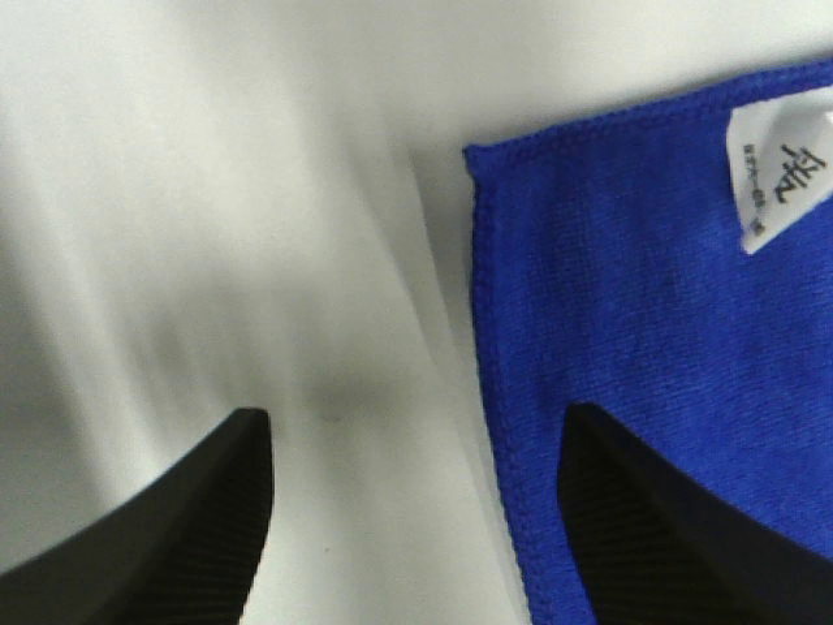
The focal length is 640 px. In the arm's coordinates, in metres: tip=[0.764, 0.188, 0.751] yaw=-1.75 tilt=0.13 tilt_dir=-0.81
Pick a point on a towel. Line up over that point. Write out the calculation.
Towel: pixel (625, 337)
Going straight down, the gripper lands at: (404, 401)
Offset right in the picture ≈ 0.049 m
Offset up in the picture ≈ 0.015 m
Picture right, in the arm's axes = (cos(yaw), sin(yaw)) = (cos(-1.75), sin(-1.75)) = (-0.178, -0.984)
Picture up, in the arm's axes = (-sin(yaw), cos(yaw)) = (0.984, -0.178)
Move = offset right × picture right + offset up × picture up = 0.049 × (-0.178, -0.984) + 0.015 × (0.984, -0.178) = (0.006, -0.051) m
New position = tip + move = (0.764, 0.188) + (0.006, -0.051) = (0.770, 0.137) m
Length of the move = √(0.006² + (-0.051)²) = 0.051 m
Already lined up (within 0.02 m)? 0.051 ≥ 0.02, so no
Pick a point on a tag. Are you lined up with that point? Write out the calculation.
Tag: pixel (782, 175)
Going straight down, the gripper lands at: (404, 401)
Offset right in the picture ≈ 0.073 m
Offset up in the picture ≈ 0.052 m
Picture right, in the arm's axes = (cos(yaw), sin(yaw)) = (cos(-1.75), sin(-1.75)) = (-0.178, -0.984)
Picture up, in the arm's axes = (-sin(yaw), cos(yaw)) = (0.984, -0.178)
Move = offset right × picture right + offset up × picture up = 0.073 × (-0.178, -0.984) + 0.052 × (0.984, -0.178) = (0.038, -0.081) m
New position = tip + move = (0.764, 0.188) + (0.038, -0.081) = (0.802, 0.107) m
Length of the move = √(0.038² + (-0.081)²) = 0.089 m
Lined up (within 0.02 m)? 0.089 ≥ 0.02, so no
